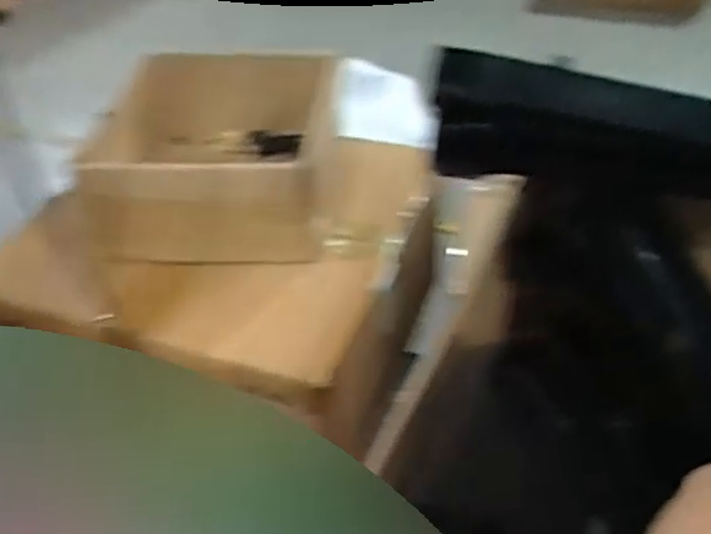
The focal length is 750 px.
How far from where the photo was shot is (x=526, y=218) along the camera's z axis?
0.754 m

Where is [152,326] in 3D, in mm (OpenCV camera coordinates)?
(-281, 82, 1044)

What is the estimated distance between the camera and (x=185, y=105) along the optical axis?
3.945ft

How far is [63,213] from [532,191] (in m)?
0.642

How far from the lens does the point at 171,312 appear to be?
104.8cm

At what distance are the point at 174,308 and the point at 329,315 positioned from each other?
8.65 inches

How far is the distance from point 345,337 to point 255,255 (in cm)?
17.3

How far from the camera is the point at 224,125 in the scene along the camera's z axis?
123.7 cm

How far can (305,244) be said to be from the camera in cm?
104.1

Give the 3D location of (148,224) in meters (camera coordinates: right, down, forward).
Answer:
(-0.285, -0.058, 1.041)

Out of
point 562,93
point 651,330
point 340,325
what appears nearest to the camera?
point 562,93

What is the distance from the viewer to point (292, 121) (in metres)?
1.247

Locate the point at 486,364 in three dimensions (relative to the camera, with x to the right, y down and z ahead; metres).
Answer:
(0.106, 0.079, 0.613)

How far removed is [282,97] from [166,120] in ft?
0.625

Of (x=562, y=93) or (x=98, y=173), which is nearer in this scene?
(x=562, y=93)

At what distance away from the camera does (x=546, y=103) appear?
0.689m

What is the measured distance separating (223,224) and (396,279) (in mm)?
249

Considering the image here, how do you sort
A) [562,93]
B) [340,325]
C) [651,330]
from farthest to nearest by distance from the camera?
[340,325] → [651,330] → [562,93]

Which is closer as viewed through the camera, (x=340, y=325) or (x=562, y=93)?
(x=562, y=93)

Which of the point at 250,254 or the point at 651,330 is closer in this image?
the point at 651,330

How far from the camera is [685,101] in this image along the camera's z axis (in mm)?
634

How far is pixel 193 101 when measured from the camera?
1.204 meters

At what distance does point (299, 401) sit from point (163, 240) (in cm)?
29.3
